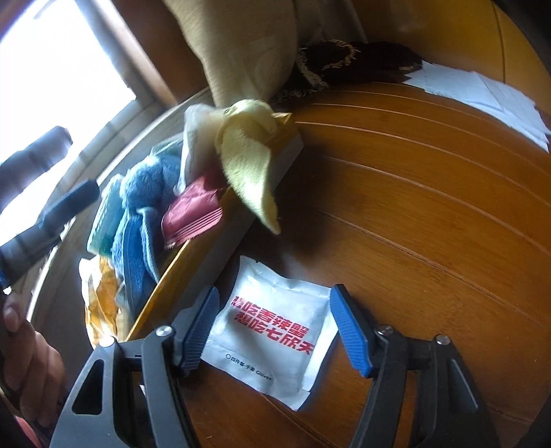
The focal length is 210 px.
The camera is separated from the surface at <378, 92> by 0.264 meters.
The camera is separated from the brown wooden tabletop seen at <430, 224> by 0.128 meters.
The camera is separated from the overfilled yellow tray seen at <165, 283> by 0.118 meters.
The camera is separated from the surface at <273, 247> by 0.169 meters.
